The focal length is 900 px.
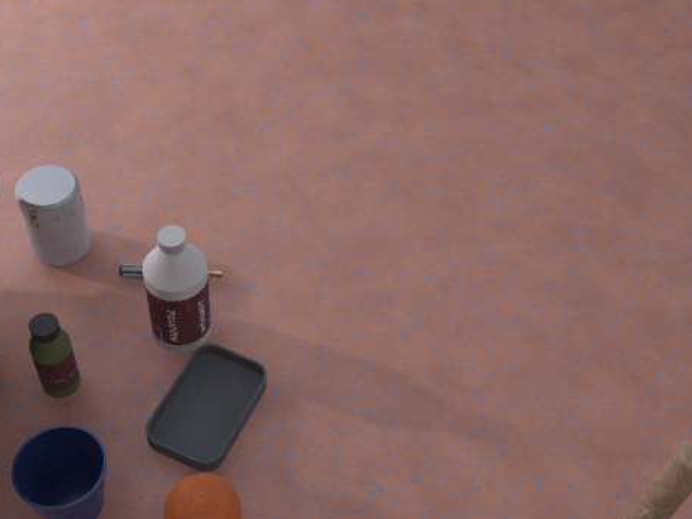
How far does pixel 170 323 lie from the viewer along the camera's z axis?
1.006 meters

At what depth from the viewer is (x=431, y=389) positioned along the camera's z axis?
3.426 feet

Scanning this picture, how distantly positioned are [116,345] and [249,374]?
162 millimetres

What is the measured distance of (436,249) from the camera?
1181 mm

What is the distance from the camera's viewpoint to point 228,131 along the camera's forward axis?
51.09 inches

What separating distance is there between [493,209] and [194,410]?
19.58 inches

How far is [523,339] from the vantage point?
1099 millimetres

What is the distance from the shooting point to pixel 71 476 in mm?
939

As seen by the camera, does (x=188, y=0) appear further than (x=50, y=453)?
Yes

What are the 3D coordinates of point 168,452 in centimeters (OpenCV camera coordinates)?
(-18.8, 20.5, 95.5)

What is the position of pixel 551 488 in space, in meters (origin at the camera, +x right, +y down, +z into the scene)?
(0.221, 0.246, 0.976)

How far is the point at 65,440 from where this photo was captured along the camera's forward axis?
900 millimetres

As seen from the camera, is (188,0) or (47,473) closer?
(47,473)

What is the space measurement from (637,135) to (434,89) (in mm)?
310

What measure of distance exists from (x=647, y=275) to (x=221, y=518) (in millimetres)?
643

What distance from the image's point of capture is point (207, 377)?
3.375 feet
